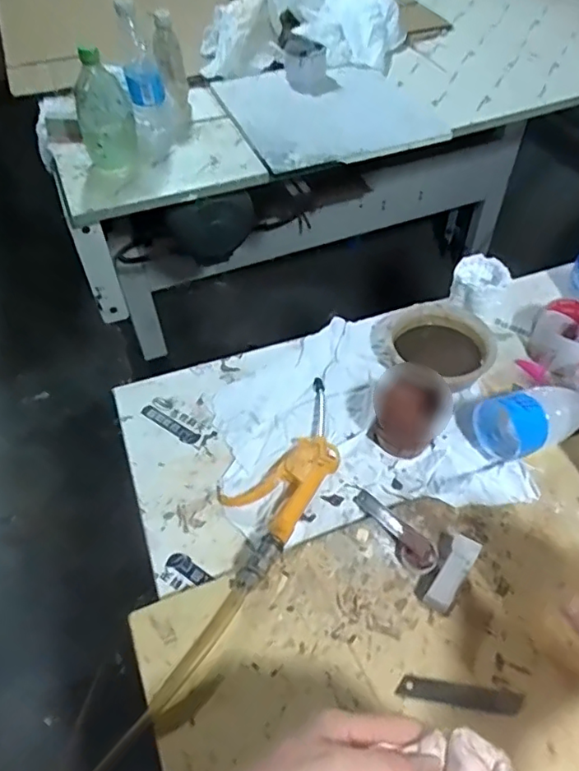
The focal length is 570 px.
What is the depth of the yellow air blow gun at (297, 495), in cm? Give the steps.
Edges: (319, 378), (238, 591)
Actual size ≈ 23.4 cm
Apparent size = √((319 − 238)² + (591 − 378)²) = 228 px
Distance from the camera = focal length × actual size / apparent size = 570 × 23.4 / 228 = 58.5 cm
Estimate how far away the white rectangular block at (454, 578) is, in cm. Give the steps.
Edges: (465, 536), (429, 608)
Actual size ≈ 7.2 cm
Apparent size = √((465 − 429)² + (608 − 536)²) = 80 px
Distance from the camera = focal length × actual size / apparent size = 570 × 7.2 / 80 = 51.3 cm
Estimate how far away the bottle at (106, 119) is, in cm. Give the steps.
Edges: (89, 48), (117, 173)
Actual size ≈ 20.7 cm
Apparent size = √((117 − 89)² + (173 − 48)²) = 128 px
Distance from the camera = focal length × actual size / apparent size = 570 × 20.7 / 128 = 92.2 cm
